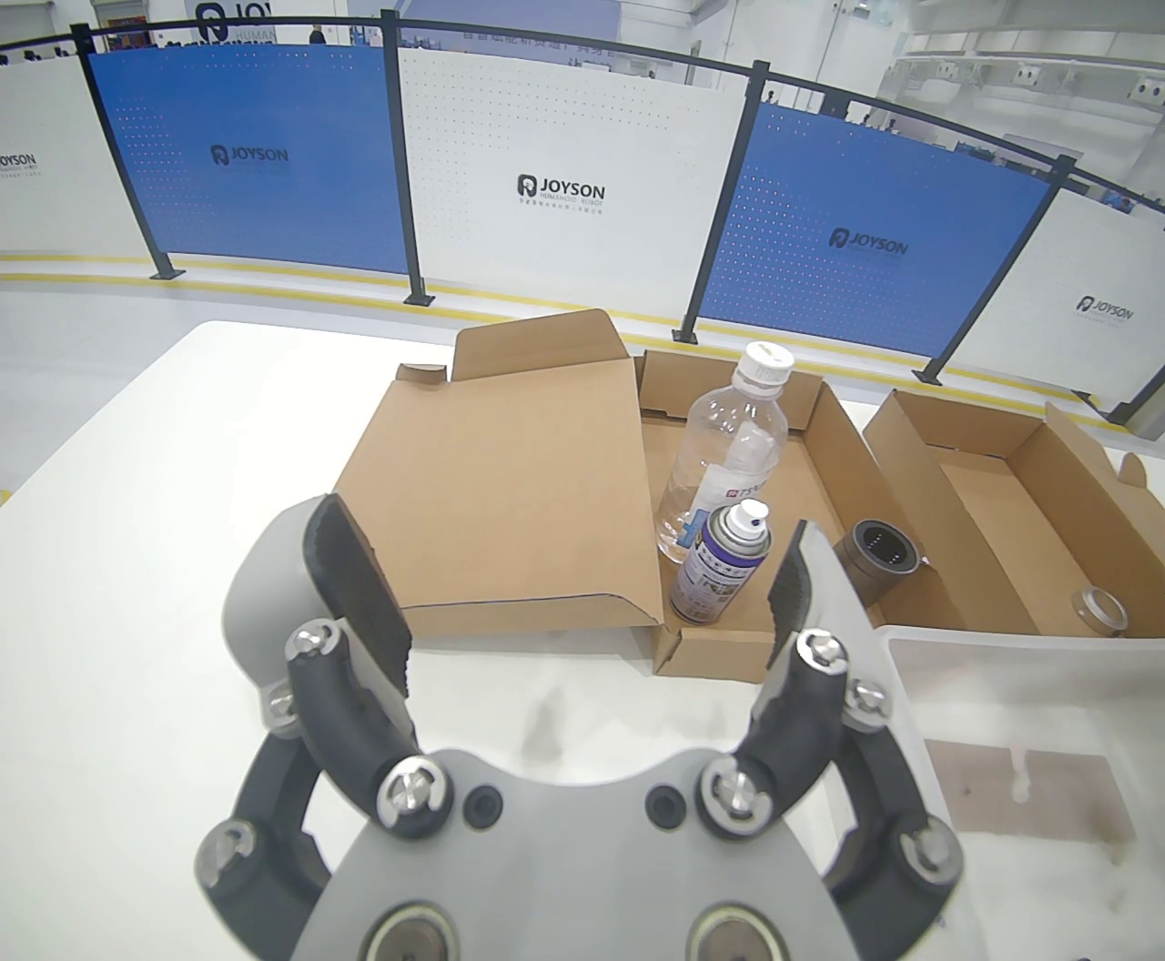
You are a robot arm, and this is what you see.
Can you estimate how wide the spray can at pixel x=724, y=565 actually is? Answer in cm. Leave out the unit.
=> 4.1
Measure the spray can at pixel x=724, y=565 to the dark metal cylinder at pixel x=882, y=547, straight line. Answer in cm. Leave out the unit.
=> 14.8
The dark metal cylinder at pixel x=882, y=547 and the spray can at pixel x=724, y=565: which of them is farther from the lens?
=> dark metal cylinder
